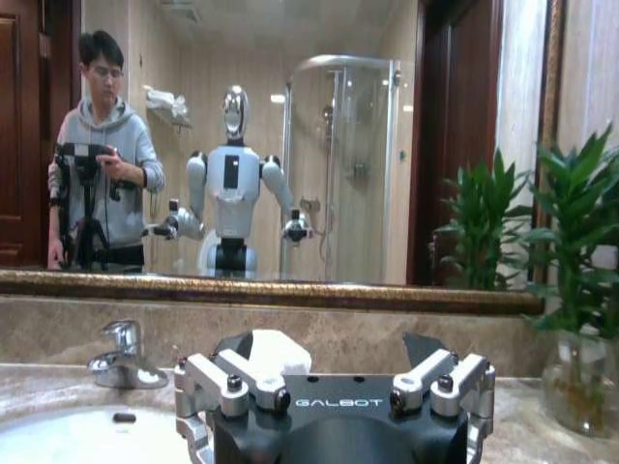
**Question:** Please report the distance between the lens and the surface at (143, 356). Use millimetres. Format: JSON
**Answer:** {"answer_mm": 662}

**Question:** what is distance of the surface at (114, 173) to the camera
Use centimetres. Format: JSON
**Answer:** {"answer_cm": 137.2}

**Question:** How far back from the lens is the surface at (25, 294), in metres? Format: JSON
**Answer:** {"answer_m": 0.657}

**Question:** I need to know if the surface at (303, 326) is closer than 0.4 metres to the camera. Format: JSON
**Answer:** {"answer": false}

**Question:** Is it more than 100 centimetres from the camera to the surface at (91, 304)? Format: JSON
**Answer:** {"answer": false}

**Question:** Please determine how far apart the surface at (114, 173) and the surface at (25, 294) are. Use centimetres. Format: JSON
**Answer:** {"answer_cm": 82.0}

